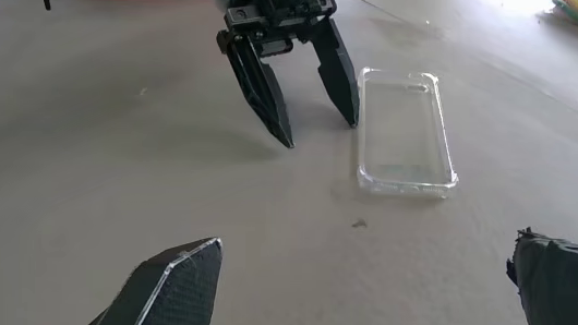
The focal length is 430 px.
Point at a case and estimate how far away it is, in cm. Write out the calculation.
Location: (406, 135)
Endpoints: (357, 133), (445, 133)
Size in pixels = 445 - 357 = 88 px
Real size ≈ 6.1 cm
Distance = focal length × real size / size in pixels = 430 × 6.1 / 88 = 29.8 cm
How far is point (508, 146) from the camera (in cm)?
28.6
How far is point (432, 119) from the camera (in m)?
0.300
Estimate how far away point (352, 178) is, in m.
0.255
